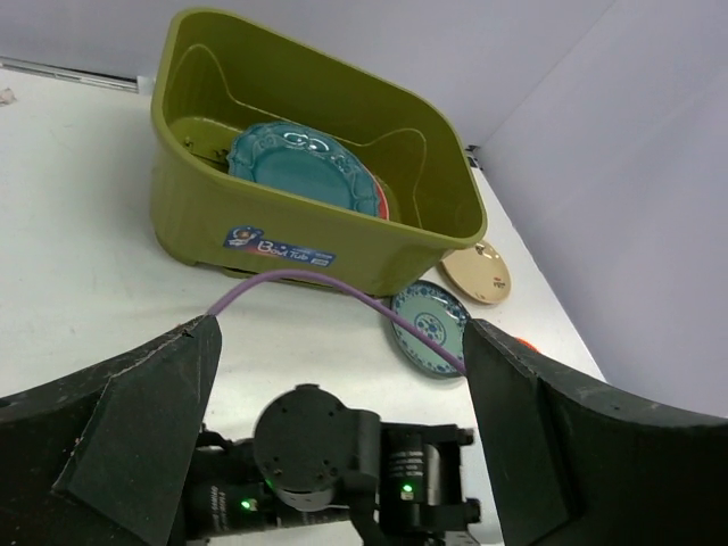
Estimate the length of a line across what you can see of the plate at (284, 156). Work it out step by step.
Physical span ≈ 19.2 cm
Opposite edges: (233, 141), (374, 181)
Span in the image = √((374 - 233)² + (181 - 141)²) = 147 px
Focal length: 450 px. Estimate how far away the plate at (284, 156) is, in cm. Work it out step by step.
Depth = focal length × physical span / span in the image = 450 × 19.2 / 147 = 58.8 cm
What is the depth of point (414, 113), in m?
0.64
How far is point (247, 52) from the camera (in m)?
0.55
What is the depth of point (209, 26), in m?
0.51
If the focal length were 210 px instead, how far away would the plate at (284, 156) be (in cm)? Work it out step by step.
Depth = focal length × physical span / span in the image = 210 × 19.2 / 147 = 27.4 cm
